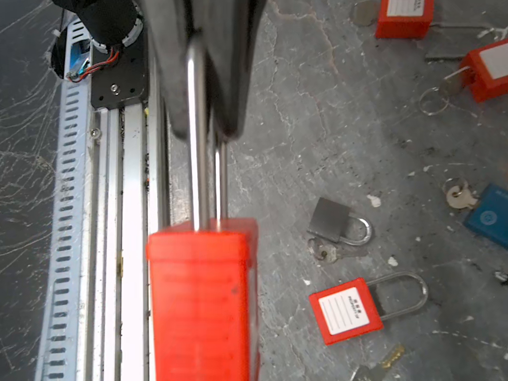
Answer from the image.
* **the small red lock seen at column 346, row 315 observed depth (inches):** 10.0
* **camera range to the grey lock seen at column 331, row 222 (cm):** 28.1
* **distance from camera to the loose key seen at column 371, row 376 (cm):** 25.5
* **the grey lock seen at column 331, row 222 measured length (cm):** 5.2
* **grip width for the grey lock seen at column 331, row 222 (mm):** 33
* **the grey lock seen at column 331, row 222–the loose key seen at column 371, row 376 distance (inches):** 4.6
